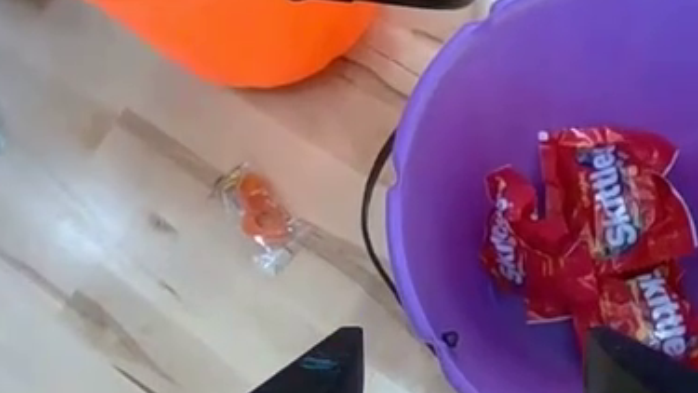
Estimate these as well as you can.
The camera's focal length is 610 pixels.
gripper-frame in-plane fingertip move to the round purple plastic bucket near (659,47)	3.3 inches to the right / 1.9 inches up
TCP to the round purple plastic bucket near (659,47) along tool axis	6.5 inches
